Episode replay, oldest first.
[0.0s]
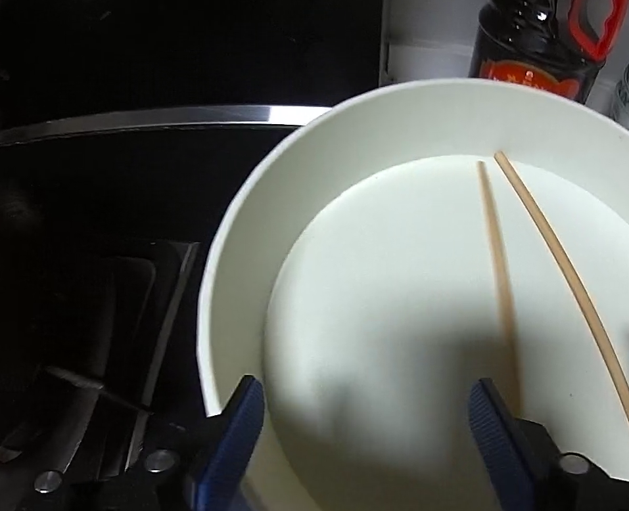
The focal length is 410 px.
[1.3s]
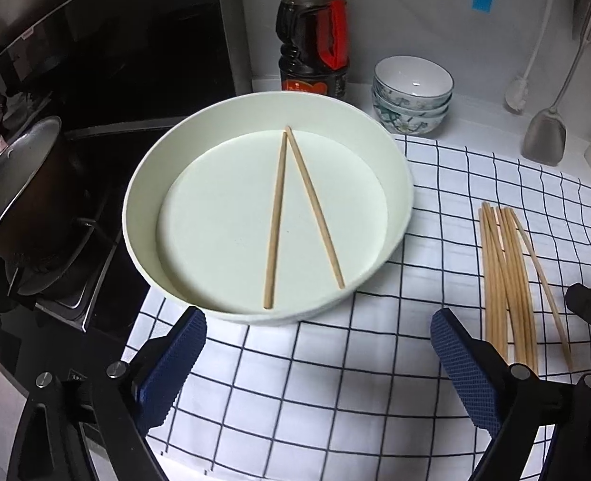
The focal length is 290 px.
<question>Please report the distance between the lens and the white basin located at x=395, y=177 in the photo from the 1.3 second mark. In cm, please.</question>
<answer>28.2 cm.</answer>
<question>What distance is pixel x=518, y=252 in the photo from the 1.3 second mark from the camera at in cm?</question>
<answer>28.2 cm.</answer>
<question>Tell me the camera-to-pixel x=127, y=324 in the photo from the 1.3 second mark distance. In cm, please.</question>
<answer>27.8 cm.</answer>
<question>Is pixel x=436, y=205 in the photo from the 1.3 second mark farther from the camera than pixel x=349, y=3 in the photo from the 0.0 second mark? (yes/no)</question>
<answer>Yes.</answer>
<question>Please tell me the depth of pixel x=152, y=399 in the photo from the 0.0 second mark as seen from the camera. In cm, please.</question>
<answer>20.9 cm.</answer>
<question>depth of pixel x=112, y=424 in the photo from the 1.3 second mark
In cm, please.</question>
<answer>4.9 cm.</answer>
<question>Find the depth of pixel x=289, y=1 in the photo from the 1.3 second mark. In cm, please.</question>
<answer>26.4 cm.</answer>
